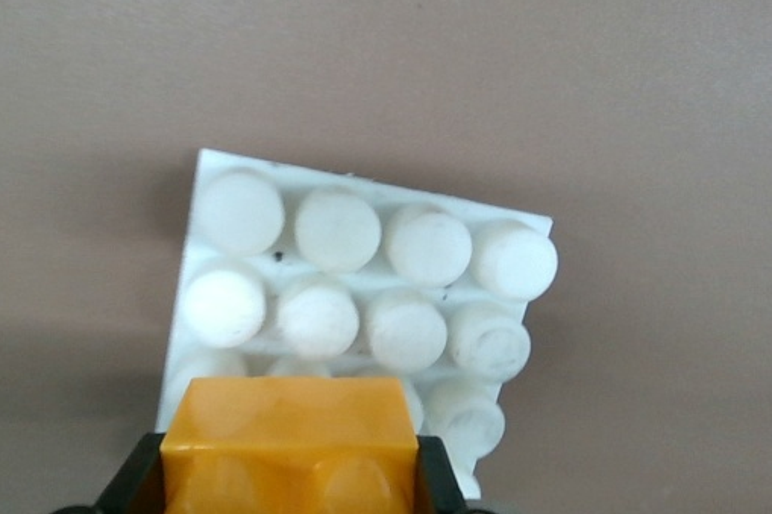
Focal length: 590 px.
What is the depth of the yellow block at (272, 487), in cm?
13.9
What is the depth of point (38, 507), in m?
0.228
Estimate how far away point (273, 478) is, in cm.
13.8
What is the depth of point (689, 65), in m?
0.209
